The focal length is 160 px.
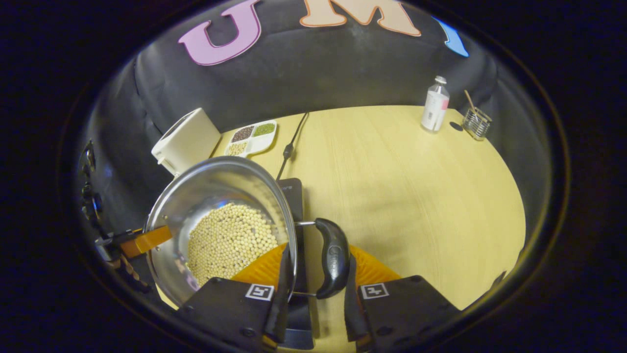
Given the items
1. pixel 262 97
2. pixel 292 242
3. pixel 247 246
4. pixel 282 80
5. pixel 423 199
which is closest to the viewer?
pixel 292 242

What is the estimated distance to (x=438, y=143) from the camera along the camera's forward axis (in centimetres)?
31.2

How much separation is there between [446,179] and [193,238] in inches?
20.03

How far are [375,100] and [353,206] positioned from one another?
420 mm

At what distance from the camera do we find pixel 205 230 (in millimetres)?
202

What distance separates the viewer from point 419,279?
60mm

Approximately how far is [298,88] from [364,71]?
212 millimetres

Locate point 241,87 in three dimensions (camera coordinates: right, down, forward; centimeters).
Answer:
(-22.7, -32.8, 37.1)

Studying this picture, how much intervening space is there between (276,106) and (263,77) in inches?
4.96

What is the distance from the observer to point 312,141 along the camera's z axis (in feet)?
1.27

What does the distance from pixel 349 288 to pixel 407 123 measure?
47.3 cm

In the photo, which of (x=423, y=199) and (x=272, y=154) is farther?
(x=272, y=154)

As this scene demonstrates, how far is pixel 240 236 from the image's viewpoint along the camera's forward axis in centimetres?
19.3

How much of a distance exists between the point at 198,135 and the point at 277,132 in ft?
0.82

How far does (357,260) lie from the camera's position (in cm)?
10.6

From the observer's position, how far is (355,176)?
30.2 cm

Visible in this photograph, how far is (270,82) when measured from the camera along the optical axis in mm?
372

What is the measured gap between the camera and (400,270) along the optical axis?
0.18m

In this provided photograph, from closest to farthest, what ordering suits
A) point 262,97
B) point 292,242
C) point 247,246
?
point 292,242, point 247,246, point 262,97

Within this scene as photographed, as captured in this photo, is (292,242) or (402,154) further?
(402,154)

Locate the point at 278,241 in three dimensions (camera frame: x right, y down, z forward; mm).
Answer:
(-43, 86, 179)

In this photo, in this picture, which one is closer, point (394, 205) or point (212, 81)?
point (394, 205)

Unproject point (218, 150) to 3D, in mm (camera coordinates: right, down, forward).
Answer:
(-308, -108, 434)
